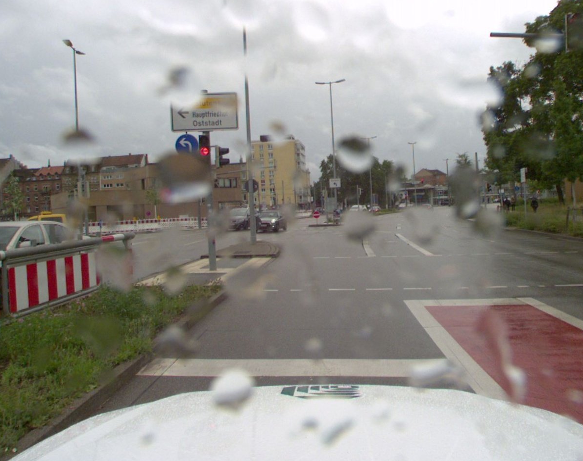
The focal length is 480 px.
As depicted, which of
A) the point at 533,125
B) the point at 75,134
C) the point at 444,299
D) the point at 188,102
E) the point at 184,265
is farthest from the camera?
the point at 533,125

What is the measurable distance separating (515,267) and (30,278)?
9.93 m

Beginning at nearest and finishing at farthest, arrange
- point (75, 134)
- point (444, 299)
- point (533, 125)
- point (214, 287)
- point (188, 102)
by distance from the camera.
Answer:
point (444, 299) < point (214, 287) < point (188, 102) < point (75, 134) < point (533, 125)

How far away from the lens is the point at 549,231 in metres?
21.6

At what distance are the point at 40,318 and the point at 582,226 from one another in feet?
63.3

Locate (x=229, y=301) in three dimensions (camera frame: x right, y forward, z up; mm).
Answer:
(-1023, 8156, -1161)

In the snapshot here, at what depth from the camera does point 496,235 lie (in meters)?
22.2

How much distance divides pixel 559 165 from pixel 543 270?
12.0m

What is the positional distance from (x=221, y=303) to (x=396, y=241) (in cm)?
1399

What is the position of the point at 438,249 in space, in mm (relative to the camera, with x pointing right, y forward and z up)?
(5127, 16273, -651)

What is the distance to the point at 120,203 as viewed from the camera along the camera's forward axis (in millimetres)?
56402

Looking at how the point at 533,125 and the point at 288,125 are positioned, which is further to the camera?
the point at 533,125

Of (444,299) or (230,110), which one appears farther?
(230,110)

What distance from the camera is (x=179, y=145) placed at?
40.0 ft

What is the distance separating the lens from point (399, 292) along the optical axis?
27.5 ft

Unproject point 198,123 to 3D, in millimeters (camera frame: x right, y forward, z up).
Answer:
(-2339, 12139, 2701)

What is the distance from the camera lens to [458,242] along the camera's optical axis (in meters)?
18.7

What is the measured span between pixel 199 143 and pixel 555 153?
631 inches

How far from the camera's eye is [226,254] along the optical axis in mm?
15625

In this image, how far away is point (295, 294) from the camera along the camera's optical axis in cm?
854

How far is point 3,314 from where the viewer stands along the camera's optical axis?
538 cm

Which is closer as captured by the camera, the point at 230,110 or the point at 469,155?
the point at 230,110

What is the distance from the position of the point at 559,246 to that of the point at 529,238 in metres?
3.97
